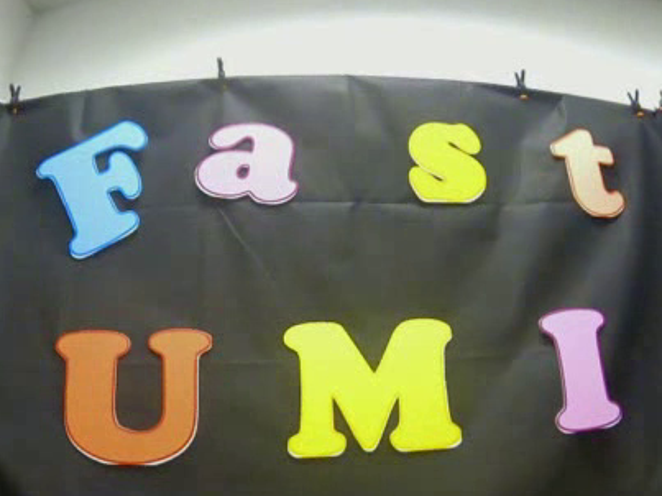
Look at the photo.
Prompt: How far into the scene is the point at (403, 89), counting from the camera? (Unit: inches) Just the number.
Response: 51.0

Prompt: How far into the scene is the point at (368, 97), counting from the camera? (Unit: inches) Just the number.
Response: 50.1

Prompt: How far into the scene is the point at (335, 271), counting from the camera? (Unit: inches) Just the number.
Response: 42.2

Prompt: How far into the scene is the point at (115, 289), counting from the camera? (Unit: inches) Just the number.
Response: 39.1

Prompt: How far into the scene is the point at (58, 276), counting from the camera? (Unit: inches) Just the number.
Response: 38.8

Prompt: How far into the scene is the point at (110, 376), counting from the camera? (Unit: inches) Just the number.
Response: 35.9

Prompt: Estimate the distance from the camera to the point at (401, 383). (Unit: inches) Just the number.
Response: 38.3

